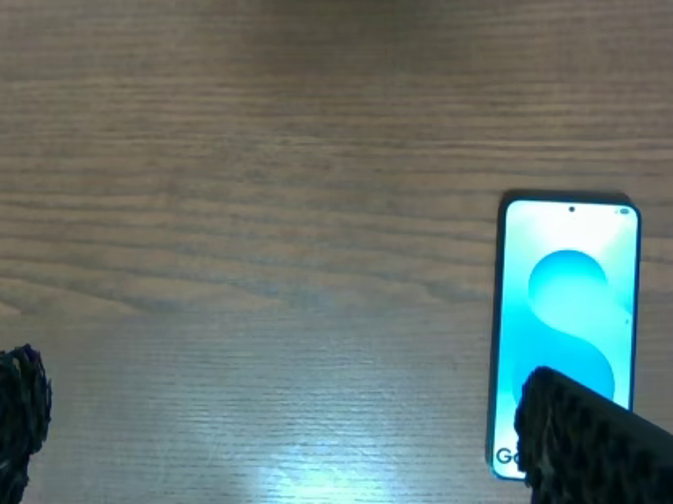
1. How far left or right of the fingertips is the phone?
Right by 0.158 m
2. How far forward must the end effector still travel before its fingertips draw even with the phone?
0.164 m
